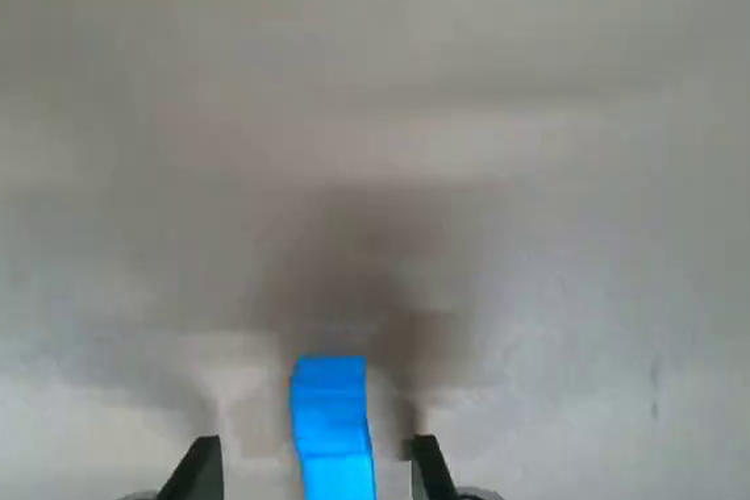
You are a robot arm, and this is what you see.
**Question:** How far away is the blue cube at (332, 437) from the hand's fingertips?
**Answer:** It measures 32 mm.

